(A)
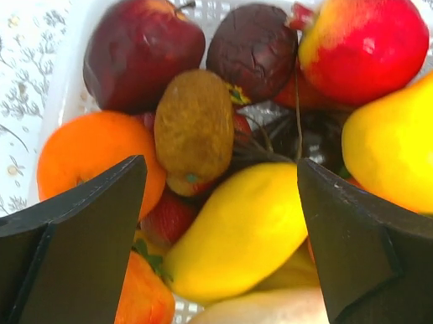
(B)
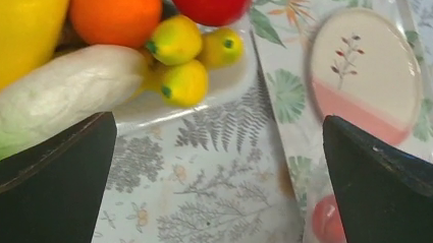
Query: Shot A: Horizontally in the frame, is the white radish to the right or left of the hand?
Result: right
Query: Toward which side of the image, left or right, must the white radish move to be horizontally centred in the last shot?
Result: right
